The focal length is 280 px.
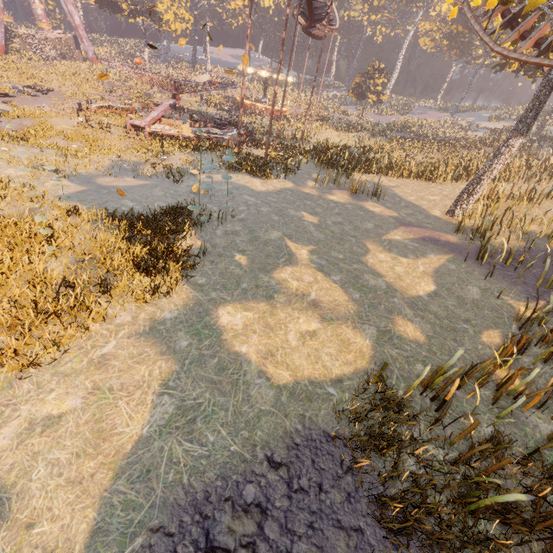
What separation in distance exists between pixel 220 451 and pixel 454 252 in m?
11.4

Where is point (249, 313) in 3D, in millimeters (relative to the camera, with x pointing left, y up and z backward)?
(671, -905, -6816)

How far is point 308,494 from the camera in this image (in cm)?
409

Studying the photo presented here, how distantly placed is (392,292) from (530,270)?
5.96m

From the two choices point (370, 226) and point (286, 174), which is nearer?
point (370, 226)

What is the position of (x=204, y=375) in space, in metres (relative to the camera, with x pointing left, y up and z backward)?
(1.38, -1.89, -5.29)

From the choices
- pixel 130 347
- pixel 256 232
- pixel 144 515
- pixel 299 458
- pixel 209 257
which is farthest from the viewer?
pixel 256 232

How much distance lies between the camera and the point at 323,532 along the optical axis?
12.4ft

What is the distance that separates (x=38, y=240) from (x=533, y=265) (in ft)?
52.8

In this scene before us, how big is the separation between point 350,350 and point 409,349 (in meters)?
1.59

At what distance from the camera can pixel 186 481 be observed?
3.95 metres

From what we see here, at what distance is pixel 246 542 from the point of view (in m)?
3.57

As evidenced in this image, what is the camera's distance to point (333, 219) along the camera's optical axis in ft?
40.8

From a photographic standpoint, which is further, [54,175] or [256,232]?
[54,175]

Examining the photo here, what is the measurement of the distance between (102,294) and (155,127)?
58.8ft

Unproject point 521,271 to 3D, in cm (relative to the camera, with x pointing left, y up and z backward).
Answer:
(-898, 17, -1013)

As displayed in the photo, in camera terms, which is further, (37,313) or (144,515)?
(37,313)

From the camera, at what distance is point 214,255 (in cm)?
850

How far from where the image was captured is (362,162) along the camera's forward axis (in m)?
19.3

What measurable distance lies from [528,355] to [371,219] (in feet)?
26.5

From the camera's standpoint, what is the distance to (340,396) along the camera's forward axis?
546 centimetres

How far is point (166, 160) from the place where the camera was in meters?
15.6

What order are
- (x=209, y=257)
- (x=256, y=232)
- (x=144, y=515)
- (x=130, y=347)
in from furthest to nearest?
(x=256, y=232) > (x=209, y=257) > (x=130, y=347) > (x=144, y=515)
